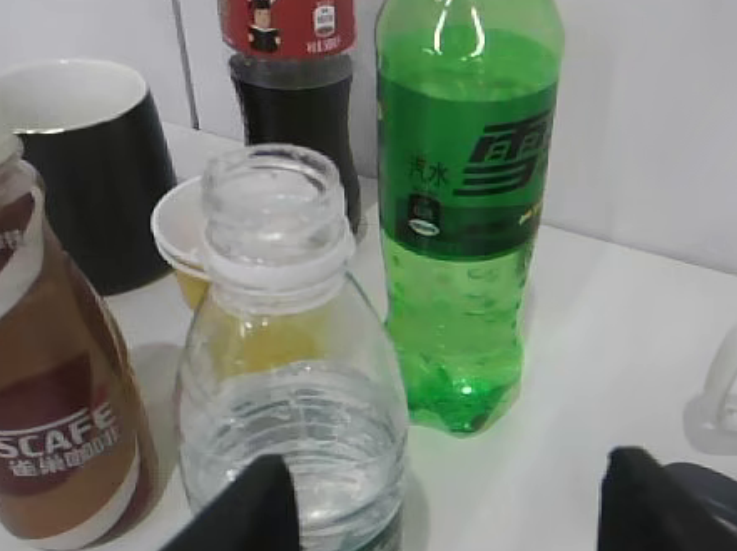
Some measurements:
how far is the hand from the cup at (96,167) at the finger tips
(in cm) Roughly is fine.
Around 31 centimeters

